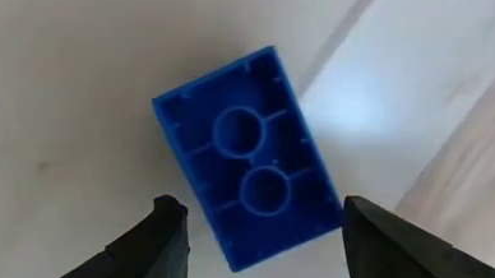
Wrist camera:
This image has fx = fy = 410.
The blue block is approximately 31 mm in width.
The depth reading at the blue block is 103 mm.
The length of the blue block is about 49 mm.
